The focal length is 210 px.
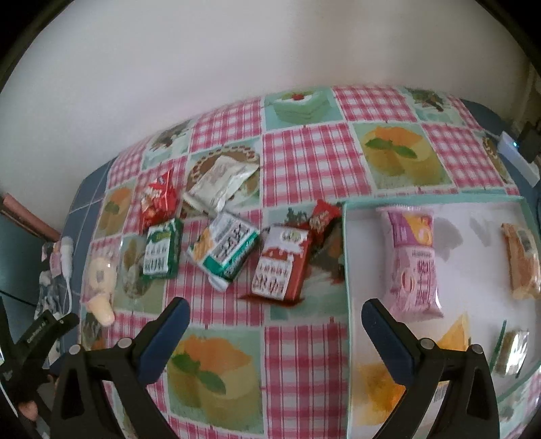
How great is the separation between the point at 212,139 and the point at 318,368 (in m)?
0.329

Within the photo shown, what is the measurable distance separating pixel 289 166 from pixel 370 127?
132mm

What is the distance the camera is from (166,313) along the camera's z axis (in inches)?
3.27

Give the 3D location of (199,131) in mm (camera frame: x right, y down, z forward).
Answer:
(-126, -181, 303)

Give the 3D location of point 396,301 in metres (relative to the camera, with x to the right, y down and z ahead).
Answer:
(0.089, 0.047, 0.129)

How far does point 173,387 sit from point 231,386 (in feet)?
0.248

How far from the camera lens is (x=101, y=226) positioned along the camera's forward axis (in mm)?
310

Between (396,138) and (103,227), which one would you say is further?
(103,227)

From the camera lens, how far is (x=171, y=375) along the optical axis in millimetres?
173

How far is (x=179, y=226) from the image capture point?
23.7 cm

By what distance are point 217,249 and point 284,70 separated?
0.322m

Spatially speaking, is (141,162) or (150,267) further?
(141,162)

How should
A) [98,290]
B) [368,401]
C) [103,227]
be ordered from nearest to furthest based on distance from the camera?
[368,401] → [98,290] → [103,227]

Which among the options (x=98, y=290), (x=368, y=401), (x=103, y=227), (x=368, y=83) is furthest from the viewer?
(x=103, y=227)

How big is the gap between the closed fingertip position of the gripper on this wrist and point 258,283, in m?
0.044

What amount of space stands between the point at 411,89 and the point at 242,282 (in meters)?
0.427

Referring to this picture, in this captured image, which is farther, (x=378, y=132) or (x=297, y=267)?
(x=378, y=132)

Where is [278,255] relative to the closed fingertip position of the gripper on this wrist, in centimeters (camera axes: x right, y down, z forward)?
(0.3, -2.1, 4.6)

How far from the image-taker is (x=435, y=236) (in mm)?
165

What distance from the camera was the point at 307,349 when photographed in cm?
16.1

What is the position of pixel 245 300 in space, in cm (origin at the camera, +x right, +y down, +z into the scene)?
(-2.7, 6.0, 19.2)

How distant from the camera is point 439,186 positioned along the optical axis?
0.605 ft

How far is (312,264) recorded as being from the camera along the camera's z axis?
0.190 metres

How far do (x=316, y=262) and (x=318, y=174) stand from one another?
10.3 cm

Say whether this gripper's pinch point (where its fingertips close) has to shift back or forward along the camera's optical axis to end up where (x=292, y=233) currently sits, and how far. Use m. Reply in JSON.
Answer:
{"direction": "forward", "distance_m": 0.051}

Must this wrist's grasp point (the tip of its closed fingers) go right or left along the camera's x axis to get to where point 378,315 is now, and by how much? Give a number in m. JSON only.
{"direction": "right", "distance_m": 0.048}

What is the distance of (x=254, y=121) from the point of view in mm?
282
